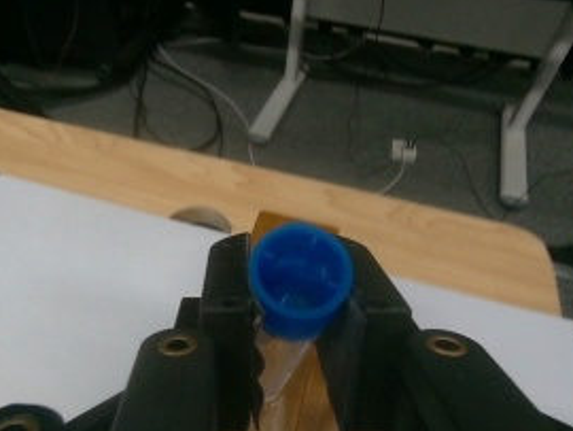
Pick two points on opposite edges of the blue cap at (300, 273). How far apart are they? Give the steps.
Real span ≈ 2.3 cm
Edges: (300, 223), (300, 338)
Span in pixels = 338 - 223 = 115 px
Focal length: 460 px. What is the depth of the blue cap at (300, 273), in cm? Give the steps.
Distance = focal length · real span / span in pixels = 460 · 2.3 / 115 = 9.2 cm
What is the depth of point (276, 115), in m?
1.478
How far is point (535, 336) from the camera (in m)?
0.260
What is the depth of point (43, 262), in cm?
28.6
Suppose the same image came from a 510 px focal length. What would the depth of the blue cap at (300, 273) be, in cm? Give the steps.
Distance = focal length · real span / span in pixels = 510 · 2.3 / 115 = 10.2 cm
